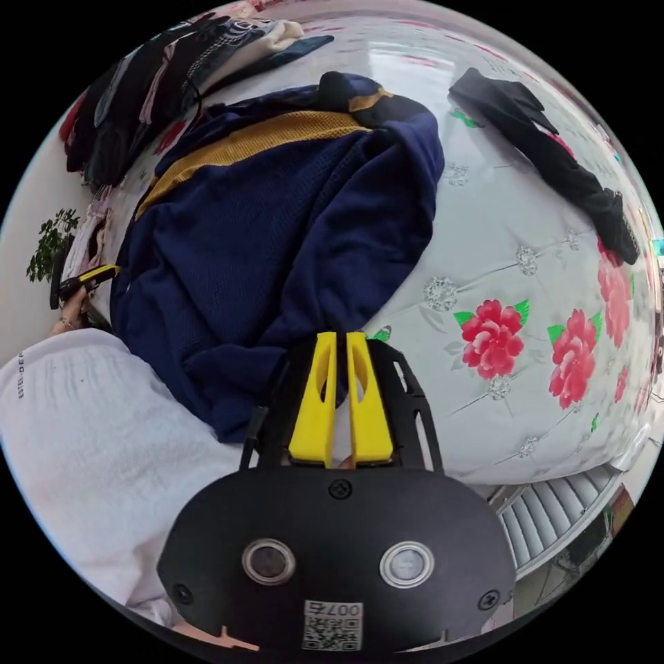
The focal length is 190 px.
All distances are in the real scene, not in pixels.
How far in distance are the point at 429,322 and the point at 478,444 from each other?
0.611ft

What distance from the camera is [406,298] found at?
0.659ft

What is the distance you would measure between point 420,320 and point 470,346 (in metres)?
0.070

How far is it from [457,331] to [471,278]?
0.064 m

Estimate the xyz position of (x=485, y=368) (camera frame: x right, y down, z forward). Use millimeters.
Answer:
(188, 38, 188)

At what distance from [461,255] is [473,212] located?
0.062 meters

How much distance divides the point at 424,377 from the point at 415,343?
0.041m

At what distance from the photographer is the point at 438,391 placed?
20.2 centimetres

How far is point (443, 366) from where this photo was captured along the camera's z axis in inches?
7.85

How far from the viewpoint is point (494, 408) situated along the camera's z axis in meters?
0.187

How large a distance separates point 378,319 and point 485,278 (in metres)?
0.140

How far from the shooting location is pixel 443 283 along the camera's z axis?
18.9 centimetres

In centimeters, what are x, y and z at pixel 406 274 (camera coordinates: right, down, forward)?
(8.4, -6.8, 19.6)

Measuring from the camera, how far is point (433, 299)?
19.4 cm

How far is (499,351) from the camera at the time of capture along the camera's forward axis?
182 mm

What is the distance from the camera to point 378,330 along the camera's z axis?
0.695 feet

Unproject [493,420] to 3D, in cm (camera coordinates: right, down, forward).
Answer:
(21.6, 11.0, 18.8)

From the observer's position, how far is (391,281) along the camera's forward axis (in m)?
0.198
